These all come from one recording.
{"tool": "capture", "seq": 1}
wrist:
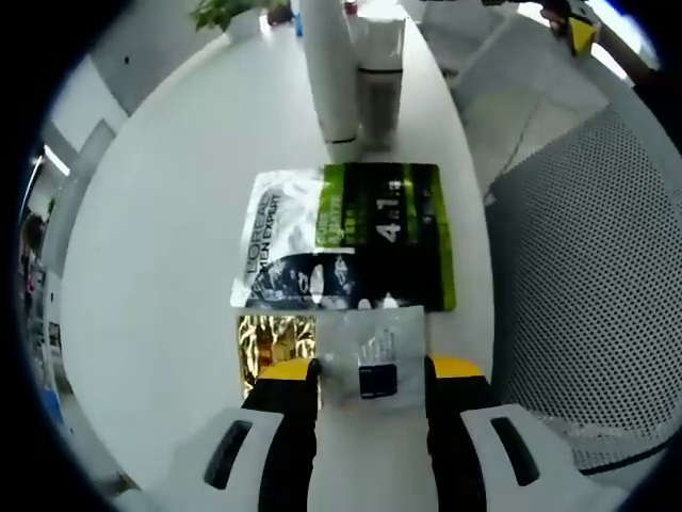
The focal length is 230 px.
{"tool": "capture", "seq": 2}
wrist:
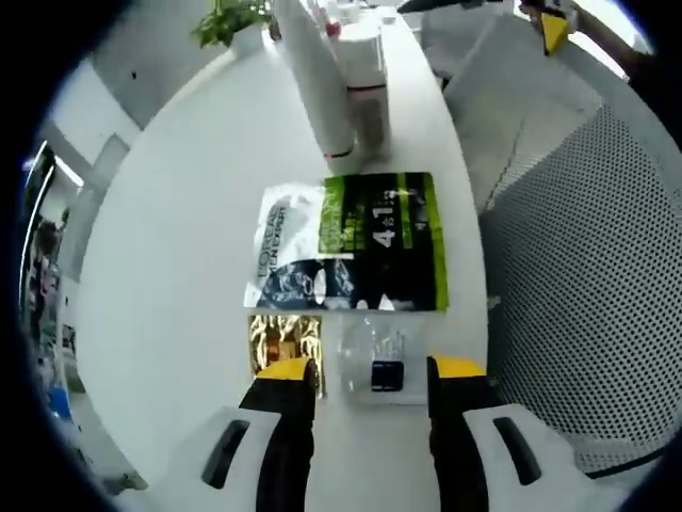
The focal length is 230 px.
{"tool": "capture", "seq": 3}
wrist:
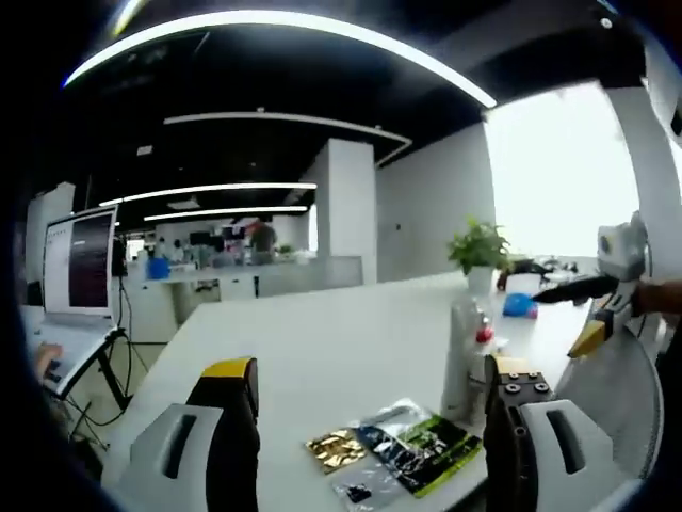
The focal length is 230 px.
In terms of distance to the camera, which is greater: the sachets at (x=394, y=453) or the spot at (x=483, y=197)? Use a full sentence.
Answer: Given the sachets at (x=394, y=453) and the spot at (x=483, y=197), the farther one from the lens is the spot at (x=483, y=197).
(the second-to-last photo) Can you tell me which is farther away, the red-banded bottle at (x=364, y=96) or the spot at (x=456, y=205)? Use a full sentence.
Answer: From the camera's viewpoint, the farther of the red-banded bottle at (x=364, y=96) and the spot at (x=456, y=205) is the spot at (x=456, y=205).
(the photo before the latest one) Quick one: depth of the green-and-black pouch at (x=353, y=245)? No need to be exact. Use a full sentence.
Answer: By my estimate, the green-and-black pouch at (x=353, y=245) is 17 centimetres from the camera.
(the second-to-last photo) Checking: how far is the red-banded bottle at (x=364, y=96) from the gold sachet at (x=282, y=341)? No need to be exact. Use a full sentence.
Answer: Going straight from the red-banded bottle at (x=364, y=96) to the gold sachet at (x=282, y=341) covers 18 centimetres.
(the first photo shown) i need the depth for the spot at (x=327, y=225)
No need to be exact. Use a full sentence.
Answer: The distance between the lens and the spot at (x=327, y=225) is 16 centimetres.
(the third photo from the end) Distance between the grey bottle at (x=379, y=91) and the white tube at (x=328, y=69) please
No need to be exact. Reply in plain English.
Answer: Straight-line distance, the grey bottle at (x=379, y=91) to the white tube at (x=328, y=69): 4 centimetres.
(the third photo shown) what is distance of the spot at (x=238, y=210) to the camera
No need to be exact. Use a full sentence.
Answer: Measured from the camera, the spot at (x=238, y=210) is 463 centimetres away.
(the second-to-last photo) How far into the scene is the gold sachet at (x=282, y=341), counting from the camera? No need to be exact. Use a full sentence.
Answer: The z-distance from the camera to the gold sachet at (x=282, y=341) is 16 centimetres.
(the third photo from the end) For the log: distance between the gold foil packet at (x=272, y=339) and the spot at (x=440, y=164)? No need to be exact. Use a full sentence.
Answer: The gold foil packet at (x=272, y=339) and the spot at (x=440, y=164) are 19 centimetres apart.
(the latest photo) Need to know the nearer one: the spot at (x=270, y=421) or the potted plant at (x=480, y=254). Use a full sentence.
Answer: From the camera's viewpoint, the closer of the spot at (x=270, y=421) and the potted plant at (x=480, y=254) is the spot at (x=270, y=421).
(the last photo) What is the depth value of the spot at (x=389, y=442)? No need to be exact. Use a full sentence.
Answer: The range from the camera to the spot at (x=389, y=442) is 22 centimetres.
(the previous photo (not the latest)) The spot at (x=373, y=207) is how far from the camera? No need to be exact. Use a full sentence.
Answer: The depth of the spot at (x=373, y=207) is 18 centimetres.
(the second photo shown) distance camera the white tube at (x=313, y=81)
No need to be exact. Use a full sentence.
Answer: Measured from the camera, the white tube at (x=313, y=81) is 10 centimetres away.
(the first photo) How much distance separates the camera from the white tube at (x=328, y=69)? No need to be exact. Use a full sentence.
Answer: The camera is separated from the white tube at (x=328, y=69) by 9 centimetres.
